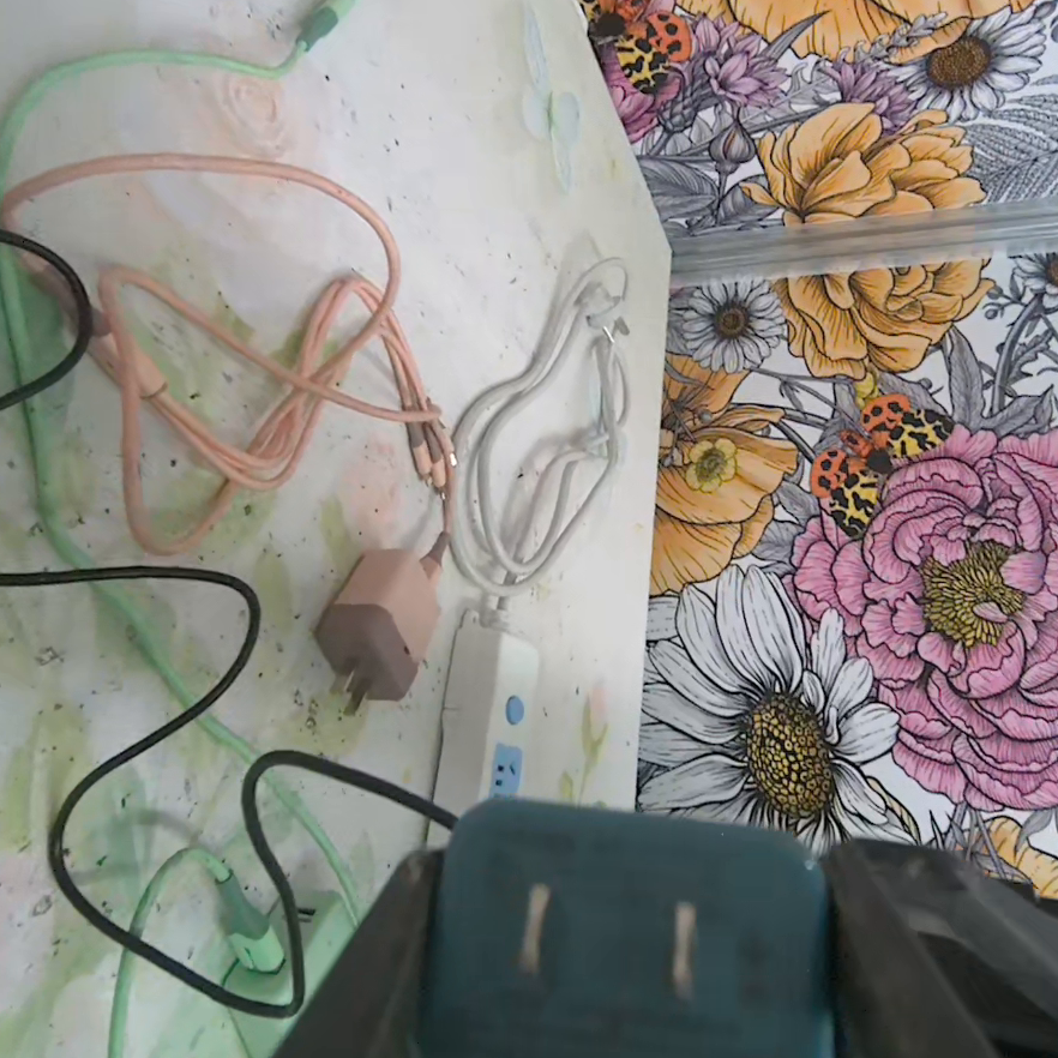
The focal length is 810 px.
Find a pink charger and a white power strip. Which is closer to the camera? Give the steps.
Pink charger: pixel (374, 626), depth ≈ 32.0 cm
White power strip: pixel (492, 708), depth ≈ 40.5 cm
Comparison: 32.0 < 40.5
Closer: pink charger
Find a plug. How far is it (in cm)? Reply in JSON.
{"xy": [618, 918], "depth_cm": 7.9}
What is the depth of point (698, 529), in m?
0.874
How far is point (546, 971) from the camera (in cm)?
7.8
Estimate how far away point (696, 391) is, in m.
0.932
